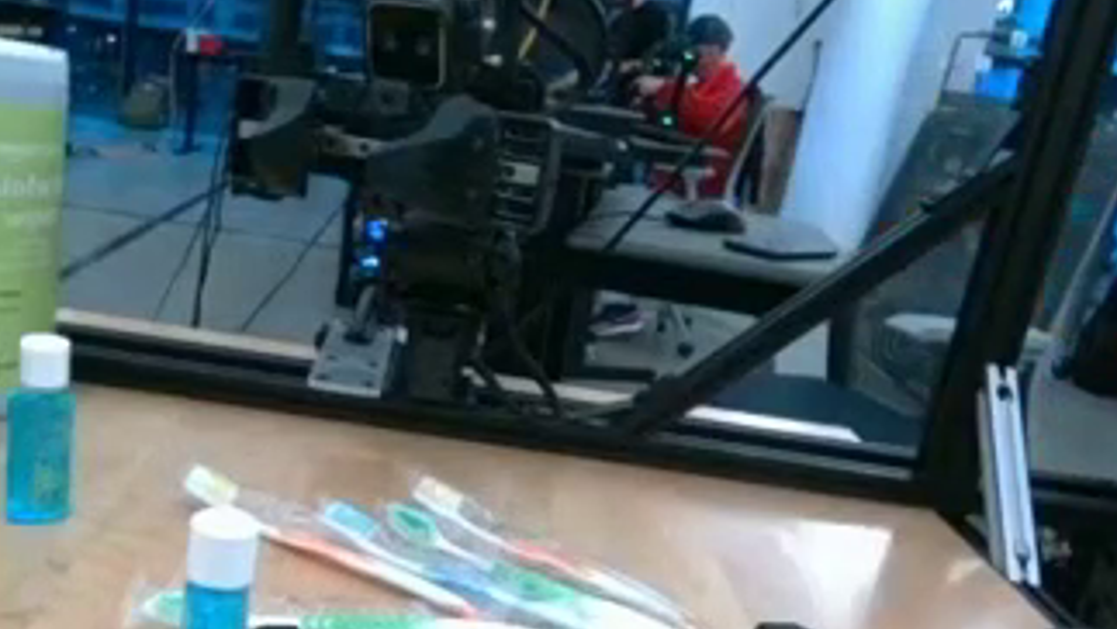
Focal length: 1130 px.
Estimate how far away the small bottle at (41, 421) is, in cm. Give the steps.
True size ≈ 9.2 cm
Edge pixels: (41, 336), (41, 523)
Size in the image = 523 − 336 = 187 px
Distance = focal length × true size / size in the image = 1130 × 9.2 / 187 = 55.6 cm
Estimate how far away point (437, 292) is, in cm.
75.4
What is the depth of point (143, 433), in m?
0.683
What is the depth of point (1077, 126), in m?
0.680
